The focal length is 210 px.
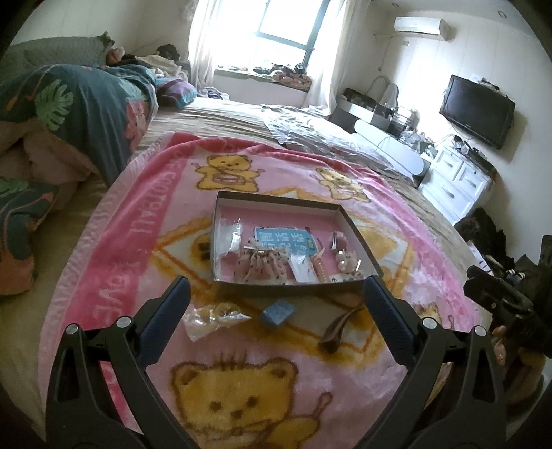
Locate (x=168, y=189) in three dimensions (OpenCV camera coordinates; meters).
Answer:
(-0.250, -0.071, 0.451)

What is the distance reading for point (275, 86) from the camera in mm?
2456

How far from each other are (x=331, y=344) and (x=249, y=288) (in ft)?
0.451

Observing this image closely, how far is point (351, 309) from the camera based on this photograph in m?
0.324

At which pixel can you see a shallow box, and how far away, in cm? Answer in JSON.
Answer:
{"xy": [221, 238], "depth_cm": 37.2}

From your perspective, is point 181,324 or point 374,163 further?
point 374,163

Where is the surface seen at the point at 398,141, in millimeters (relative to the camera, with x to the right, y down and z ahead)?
(1207, -767, 1730)

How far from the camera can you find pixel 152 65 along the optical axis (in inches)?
54.94

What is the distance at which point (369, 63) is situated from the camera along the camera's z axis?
2.215m

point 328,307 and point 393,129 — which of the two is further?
point 393,129

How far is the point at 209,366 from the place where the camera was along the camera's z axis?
20.1 cm

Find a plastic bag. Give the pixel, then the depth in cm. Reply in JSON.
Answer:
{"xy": [210, 319], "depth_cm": 24.0}

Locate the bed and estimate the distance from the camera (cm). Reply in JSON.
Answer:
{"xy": [221, 117], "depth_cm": 102.7}

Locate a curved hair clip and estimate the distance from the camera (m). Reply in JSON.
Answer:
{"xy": [336, 332], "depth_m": 0.253}

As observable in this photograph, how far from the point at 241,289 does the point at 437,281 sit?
512 millimetres

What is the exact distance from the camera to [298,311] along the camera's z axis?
30.0 centimetres

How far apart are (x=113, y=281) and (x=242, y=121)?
3.304ft

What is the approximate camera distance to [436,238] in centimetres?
62.0

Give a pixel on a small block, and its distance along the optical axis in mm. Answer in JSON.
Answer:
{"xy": [278, 311], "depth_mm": 266}

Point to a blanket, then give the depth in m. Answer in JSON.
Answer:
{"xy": [145, 242], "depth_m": 0.326}

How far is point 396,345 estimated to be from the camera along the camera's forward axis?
2.61 inches

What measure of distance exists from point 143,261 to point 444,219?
1153mm
